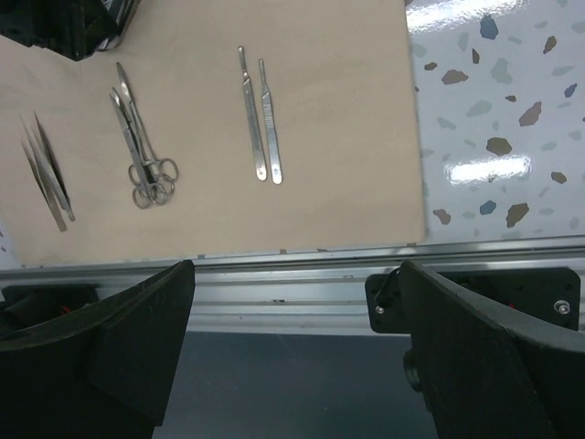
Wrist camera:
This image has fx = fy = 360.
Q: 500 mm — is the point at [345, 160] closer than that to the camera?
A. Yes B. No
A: A
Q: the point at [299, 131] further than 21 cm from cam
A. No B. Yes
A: B
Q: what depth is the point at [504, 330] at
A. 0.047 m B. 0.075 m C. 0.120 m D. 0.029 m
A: B
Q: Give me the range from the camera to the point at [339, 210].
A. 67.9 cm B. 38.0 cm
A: B
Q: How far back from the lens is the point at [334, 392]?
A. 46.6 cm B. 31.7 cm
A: A
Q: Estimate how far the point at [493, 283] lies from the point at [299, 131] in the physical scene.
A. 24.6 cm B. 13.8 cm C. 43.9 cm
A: A
